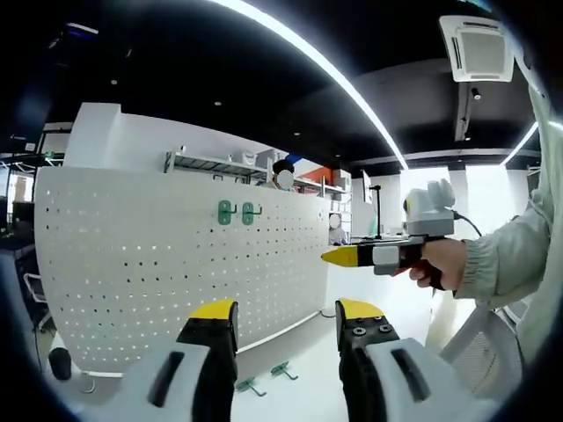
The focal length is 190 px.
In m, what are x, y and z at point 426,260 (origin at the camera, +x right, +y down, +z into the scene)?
(0.193, 0.063, 0.196)

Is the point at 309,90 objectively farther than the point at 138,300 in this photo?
Yes

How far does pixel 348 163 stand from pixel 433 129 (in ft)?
8.963

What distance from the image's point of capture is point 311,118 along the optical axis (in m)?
2.897

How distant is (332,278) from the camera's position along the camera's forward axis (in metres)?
0.909

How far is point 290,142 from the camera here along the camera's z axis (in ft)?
12.186

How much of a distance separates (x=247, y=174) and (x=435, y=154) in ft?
16.753

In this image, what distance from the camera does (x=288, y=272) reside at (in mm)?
440

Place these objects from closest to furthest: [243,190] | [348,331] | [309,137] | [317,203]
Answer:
[348,331]
[243,190]
[317,203]
[309,137]

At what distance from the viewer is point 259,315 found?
0.375 meters

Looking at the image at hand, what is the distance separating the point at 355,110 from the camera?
2.605m

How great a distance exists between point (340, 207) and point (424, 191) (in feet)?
15.053

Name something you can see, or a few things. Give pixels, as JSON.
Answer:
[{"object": "pale sleeve", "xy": [510, 255]}]

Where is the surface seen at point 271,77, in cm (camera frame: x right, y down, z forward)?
(-17.6, -174.8, 190.3)

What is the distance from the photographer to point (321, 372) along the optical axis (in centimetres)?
26.6

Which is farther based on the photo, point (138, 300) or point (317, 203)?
point (317, 203)

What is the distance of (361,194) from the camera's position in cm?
510.2

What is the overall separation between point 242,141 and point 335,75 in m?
2.135
